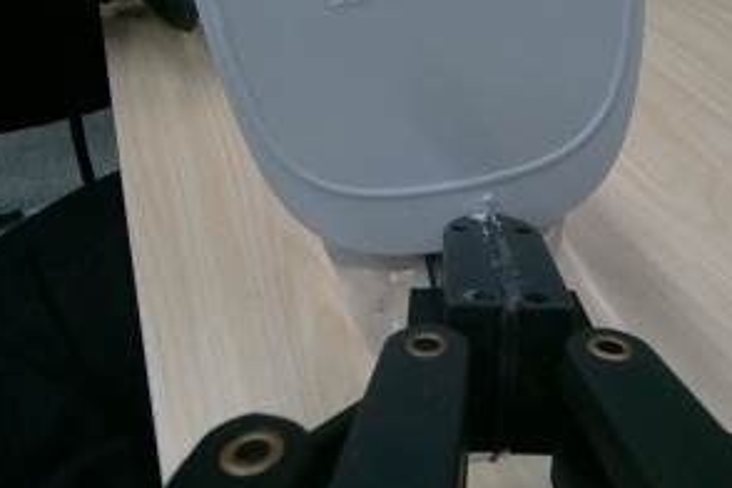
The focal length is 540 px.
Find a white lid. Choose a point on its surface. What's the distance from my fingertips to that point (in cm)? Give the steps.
Where the fingertips would meet: pixel (475, 248), depth ~ 11.2 cm
White lid: pixel (427, 41), depth ~ 8.9 cm
Forward = object depth - fingertip depth = 8.9 - 11.2 = -2.3 cm
Right of the fingertips ~ -1.0 cm
Down from the fingertips ~ -3.5 cm
Straight-line distance = sqrt(forward**2 + right**2 + down**2) = sqrt((-2.3)**2 + (-1.0)**2 + (-3.5)**2) = 4.3 cm
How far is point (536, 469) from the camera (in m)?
0.170
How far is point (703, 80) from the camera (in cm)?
29.3
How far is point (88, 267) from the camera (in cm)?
35.0
